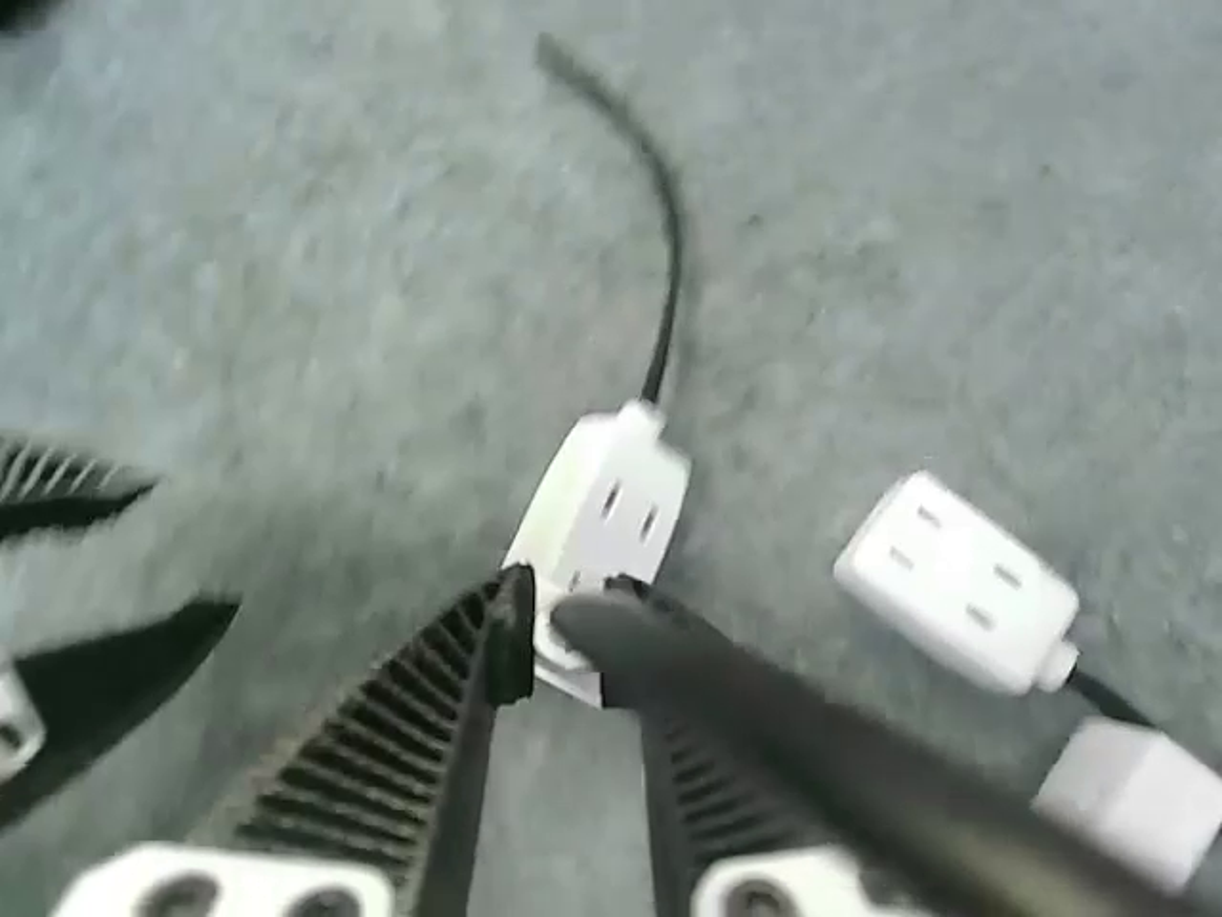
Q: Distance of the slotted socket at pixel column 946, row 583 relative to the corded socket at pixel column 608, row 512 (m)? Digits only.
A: 0.080
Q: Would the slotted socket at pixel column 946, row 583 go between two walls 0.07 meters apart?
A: Yes
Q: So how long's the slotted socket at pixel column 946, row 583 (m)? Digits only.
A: 0.057
